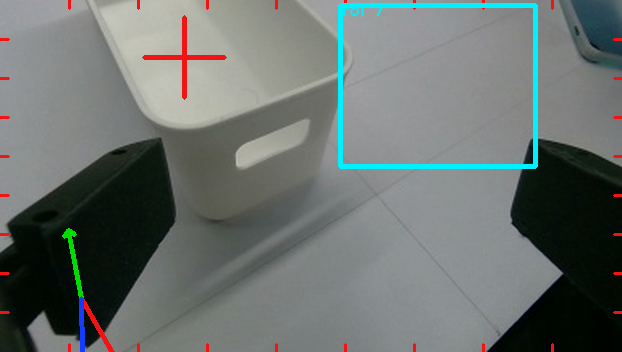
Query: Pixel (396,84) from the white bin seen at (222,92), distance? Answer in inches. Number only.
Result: 5.7
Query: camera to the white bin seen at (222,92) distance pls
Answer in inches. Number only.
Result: 10.8
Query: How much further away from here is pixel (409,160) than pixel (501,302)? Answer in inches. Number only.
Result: 2.1
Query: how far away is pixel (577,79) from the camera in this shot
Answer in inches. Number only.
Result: 12.7
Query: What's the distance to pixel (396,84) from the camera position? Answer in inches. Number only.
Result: 11.7
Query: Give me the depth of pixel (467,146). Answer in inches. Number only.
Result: 10.4
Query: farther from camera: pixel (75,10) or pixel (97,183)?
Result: pixel (75,10)
